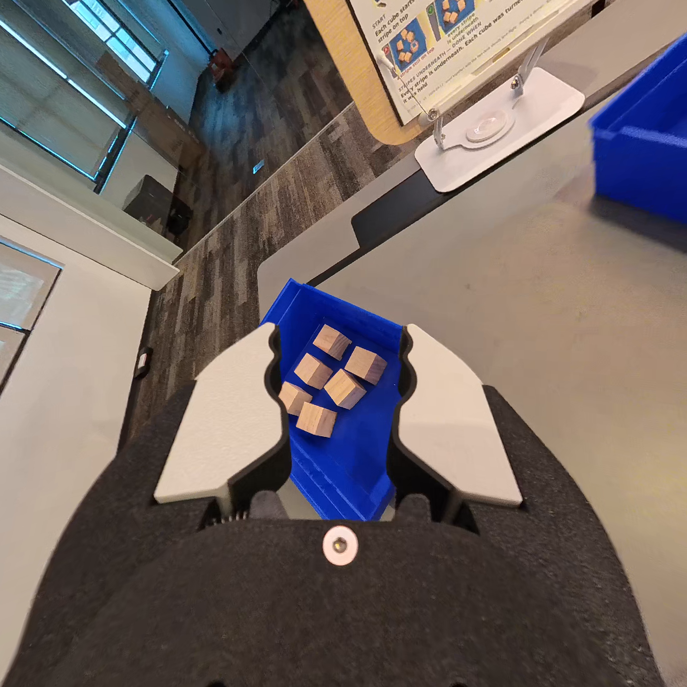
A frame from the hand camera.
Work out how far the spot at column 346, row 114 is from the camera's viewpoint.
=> approx. 233.5 centimeters
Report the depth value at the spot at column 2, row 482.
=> approx. 169.0 centimeters
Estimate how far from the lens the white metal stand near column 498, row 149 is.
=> approx. 46.5 centimeters
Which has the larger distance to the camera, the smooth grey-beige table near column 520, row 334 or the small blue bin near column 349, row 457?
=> the small blue bin
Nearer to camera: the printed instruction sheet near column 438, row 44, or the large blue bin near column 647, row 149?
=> the large blue bin
